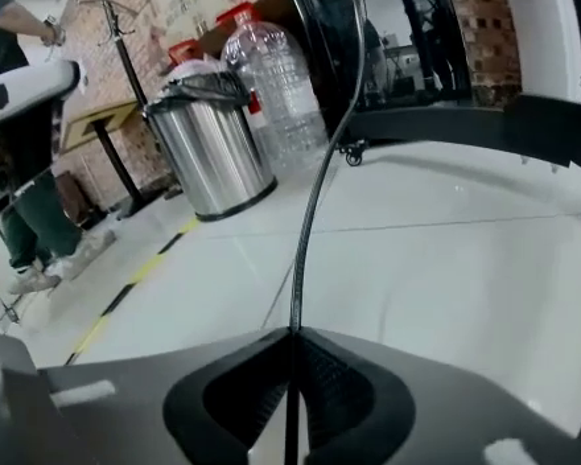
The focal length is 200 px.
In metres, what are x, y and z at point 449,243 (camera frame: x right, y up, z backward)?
(0.166, -0.012, -0.175)

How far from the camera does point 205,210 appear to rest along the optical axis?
0.450 metres

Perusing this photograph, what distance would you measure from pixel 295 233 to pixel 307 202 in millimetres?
94

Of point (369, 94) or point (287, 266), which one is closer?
point (287, 266)

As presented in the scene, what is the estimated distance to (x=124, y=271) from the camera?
0.414 meters

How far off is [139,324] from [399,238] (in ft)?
1.207

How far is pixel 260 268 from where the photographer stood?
258 mm

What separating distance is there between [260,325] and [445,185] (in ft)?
1.060

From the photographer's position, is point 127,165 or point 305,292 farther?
point 127,165

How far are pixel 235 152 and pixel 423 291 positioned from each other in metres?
0.403

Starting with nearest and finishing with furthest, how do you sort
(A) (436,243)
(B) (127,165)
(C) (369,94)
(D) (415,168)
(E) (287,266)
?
(A) (436,243) → (E) (287,266) → (D) (415,168) → (C) (369,94) → (B) (127,165)

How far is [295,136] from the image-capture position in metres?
0.531

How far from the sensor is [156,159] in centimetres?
144.2

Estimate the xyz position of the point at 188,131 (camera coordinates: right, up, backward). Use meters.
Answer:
(-0.202, 0.197, -0.347)

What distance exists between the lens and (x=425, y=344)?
0.379 feet

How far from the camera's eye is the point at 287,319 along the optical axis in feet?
0.591

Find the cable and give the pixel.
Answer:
[321,176]

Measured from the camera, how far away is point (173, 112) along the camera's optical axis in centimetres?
31.7
